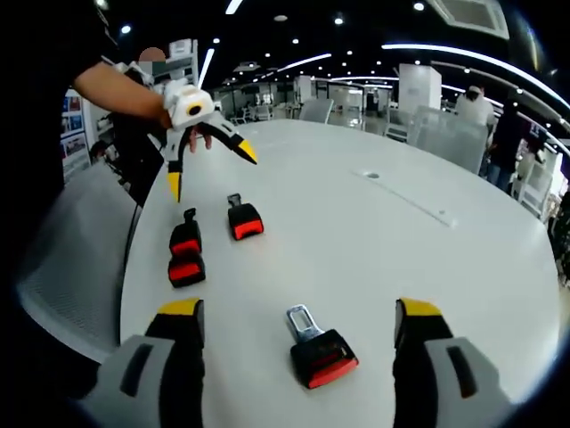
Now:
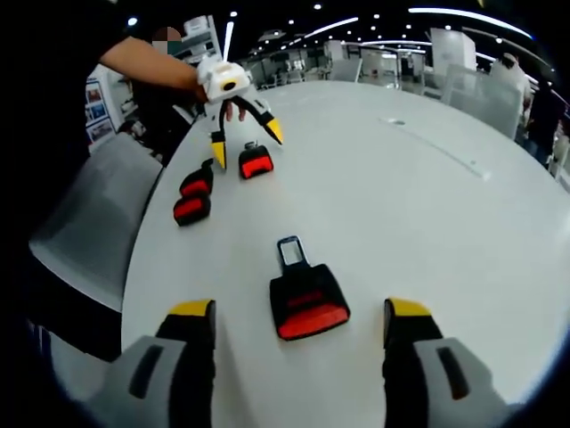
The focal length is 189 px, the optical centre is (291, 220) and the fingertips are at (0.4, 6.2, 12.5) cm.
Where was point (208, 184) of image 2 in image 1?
[198, 241]
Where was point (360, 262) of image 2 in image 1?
[359, 323]
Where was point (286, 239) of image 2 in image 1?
[293, 309]
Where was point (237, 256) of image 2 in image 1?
[247, 323]
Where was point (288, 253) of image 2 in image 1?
[298, 321]
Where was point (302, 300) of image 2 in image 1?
[323, 361]
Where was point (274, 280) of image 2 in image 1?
[294, 347]
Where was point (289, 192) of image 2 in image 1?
[283, 256]
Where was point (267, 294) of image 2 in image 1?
[288, 359]
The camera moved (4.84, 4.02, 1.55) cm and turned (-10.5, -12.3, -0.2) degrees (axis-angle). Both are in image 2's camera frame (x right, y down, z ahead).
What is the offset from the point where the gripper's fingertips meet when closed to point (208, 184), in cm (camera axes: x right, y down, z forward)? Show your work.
In image 1: (198, 241)
Lens distortion: small
Without the rotation = (198, 241) rotated by (10.5, 12.3, 0.2) degrees = (245, 206)
Shift in x = 245 - 208 = 37 px
Pixels from centre = 245 - 291 = -46 px
Depth = (focal length * move right - pixels from centre * move ahead) / shift = (189 * 4.84 - (-46) * 1.55) / 37 = (914.76 - (-71.3)) / 37 = 986.06 / 37 = 26.7 cm
Right of the camera ≈ -12.6 cm
Down from the camera ≈ -5.5 cm
From the fingertips = (right, down, depth) - fingertips = (-12.6, -5.5, 26.7) - (0.4, 6.2, 12.5) = (-13.0, -11.7, 14.2) cm
Between the fingers? no
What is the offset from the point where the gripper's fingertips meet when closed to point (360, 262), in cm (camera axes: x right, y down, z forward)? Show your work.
In image 1: (359, 323)
Lens distortion: too large to triangulate
Depth by eye ≈ 15.7 cm
Right of the camera ≈ 6.1 cm
Down from the camera ≈ 3.8 cm
From the fingertips = (right, down, depth) - fingertips = (6.1, 3.8, 15.7) - (0.4, 6.2, 12.5) = (5.7, -2.4, 3.2) cm
Between the fingers? no
